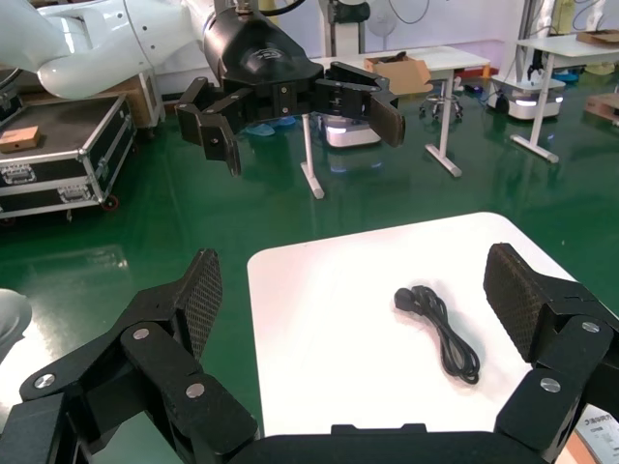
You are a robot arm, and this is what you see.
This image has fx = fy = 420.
So how far away from us is the spot at (492, 187) in this picture?
2.40 metres

Estimate the camera's range to the spot at (447, 190).
2.39 metres

For this photo, is the spot at (335, 287) or the spot at (577, 228) closer to the camera?
the spot at (335, 287)

Identify whichever of the spot at (185, 241) and the spot at (48, 311) lies farther from the camera.
the spot at (185, 241)

Distance between the spot at (552, 193) and the spot at (492, 187) please
0.32 metres

Find the distance between the spot at (552, 193) and the camera.
2.30 metres

